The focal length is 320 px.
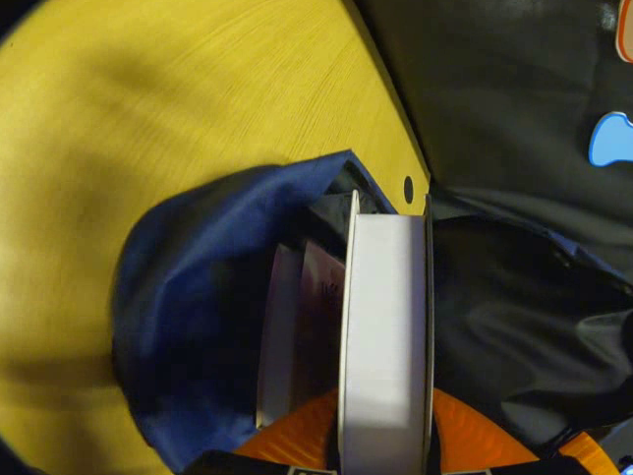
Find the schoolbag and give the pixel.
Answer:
(194, 305)

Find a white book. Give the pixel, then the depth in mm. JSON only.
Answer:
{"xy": [385, 364], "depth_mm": 91}

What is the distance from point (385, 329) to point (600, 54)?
48.0cm

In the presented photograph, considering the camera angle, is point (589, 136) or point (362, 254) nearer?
point (362, 254)

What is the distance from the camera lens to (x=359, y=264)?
4.36 inches

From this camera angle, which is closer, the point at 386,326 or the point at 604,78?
the point at 386,326

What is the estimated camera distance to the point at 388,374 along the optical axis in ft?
0.293

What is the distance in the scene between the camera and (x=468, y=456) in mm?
63

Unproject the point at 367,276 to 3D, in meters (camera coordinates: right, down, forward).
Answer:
(0.017, 0.016, 0.108)

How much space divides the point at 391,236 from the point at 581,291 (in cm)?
14.8

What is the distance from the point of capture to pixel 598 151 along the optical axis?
0.387 m

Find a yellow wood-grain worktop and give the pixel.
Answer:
[155,89]

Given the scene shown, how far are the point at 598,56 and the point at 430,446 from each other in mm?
508

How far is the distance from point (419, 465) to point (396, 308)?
0.063 meters

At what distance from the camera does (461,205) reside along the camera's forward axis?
2.429 ft

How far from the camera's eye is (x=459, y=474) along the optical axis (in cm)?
5.2

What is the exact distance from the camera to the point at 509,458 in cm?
5.7

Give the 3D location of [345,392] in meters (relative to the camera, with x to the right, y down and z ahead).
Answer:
(0.007, 0.055, 0.088)

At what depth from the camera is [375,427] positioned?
8.1 centimetres

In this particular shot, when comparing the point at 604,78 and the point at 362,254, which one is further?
the point at 604,78
